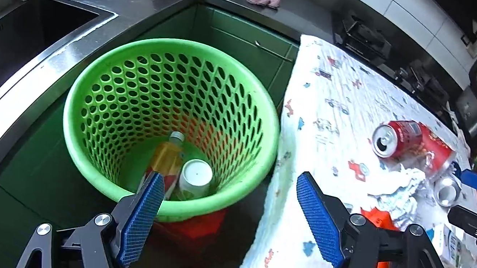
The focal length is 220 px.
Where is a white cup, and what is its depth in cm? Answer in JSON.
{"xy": [195, 177], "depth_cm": 37.3}
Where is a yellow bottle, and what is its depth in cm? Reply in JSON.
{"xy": [165, 158], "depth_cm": 40.1}
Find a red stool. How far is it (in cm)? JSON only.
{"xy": [192, 226], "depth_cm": 39.2}
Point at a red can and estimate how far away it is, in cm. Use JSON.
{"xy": [396, 138], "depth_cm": 27.2}
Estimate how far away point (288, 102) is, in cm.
41.6
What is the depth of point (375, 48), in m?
0.71
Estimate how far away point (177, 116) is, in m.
0.44
